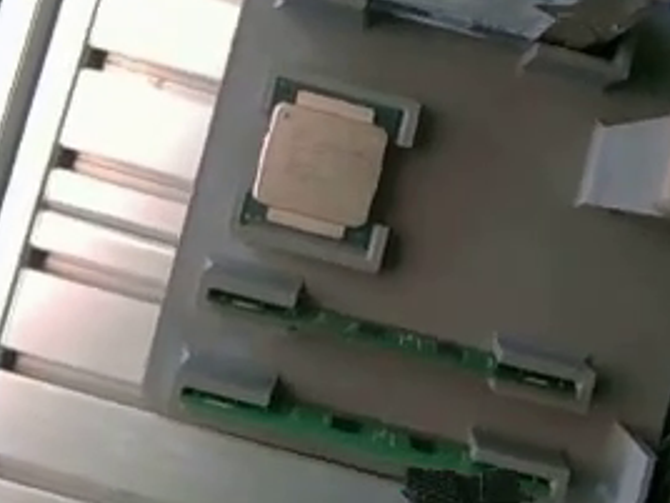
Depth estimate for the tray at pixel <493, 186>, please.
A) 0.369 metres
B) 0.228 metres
A) 0.369 metres

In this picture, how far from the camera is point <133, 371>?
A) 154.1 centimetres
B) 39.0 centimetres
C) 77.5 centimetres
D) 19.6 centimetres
B) 39.0 centimetres

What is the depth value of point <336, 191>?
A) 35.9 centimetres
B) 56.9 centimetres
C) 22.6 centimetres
A) 35.9 centimetres

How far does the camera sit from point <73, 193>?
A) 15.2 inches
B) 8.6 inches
A) 15.2 inches

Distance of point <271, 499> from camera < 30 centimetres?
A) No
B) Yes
A) No

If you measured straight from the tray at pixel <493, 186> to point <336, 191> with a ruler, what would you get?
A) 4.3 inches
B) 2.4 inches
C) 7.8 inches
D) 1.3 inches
B) 2.4 inches

